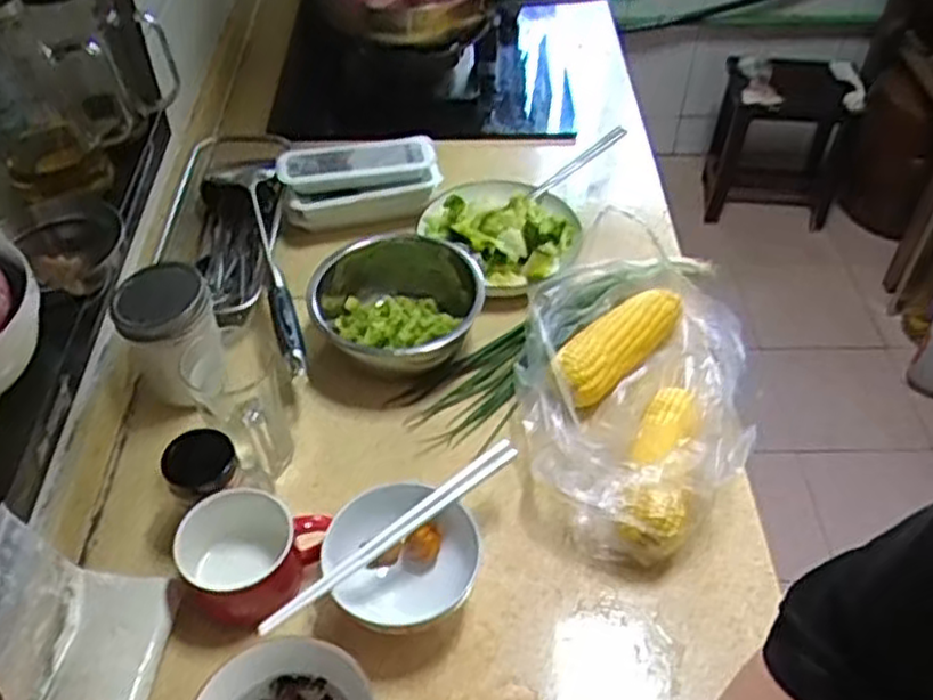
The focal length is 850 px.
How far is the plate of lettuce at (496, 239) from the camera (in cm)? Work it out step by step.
Endpoints: (453, 187), (551, 275)
True span ≈ 14.5 cm
Span in the image = √((551 - 453)² + (275 - 187)²) = 132 px
Distance from the camera = focal length × true span / span in the image = 850 × 14.5 / 132 = 93.4 cm
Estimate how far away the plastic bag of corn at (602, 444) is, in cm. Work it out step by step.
Endpoints: (643, 260), (643, 566)
True span ≈ 28.0 cm
Span in the image = 566 - 260 = 306 px
Distance from the camera = focal length × true span / span in the image = 850 × 28.0 / 306 = 77.8 cm
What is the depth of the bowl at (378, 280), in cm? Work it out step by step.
Endpoints: (305, 299), (485, 299)
True span ≈ 18.1 cm
Span in the image = 485 - 305 = 180 px
Distance from the camera = focal length × true span / span in the image = 850 × 18.1 / 180 = 85.5 cm
